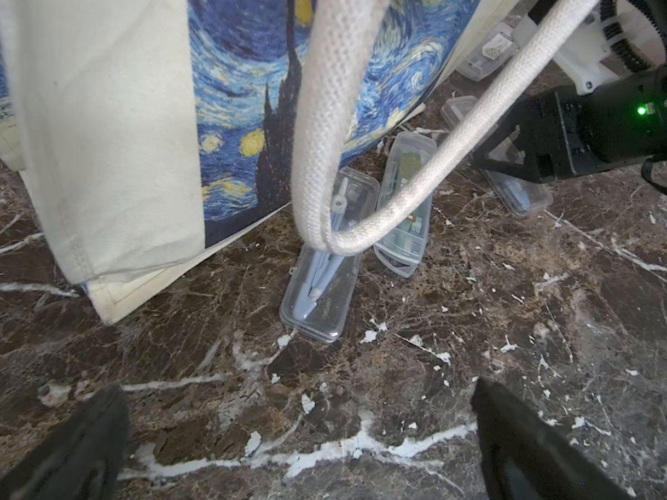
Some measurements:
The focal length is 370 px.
> Forward distance along the approach axis, fingertips to the green-labelled case at (398, 252)?
A: 706 mm B: 179 mm C: 355 mm
B
> Is the separation between the blue case at (315, 301) and the tool tip below 100 mm?
A: No B: Yes
A
> Is the green-labelled case at (398, 252) sitting left or right of the fingertips?
A: left B: right
B
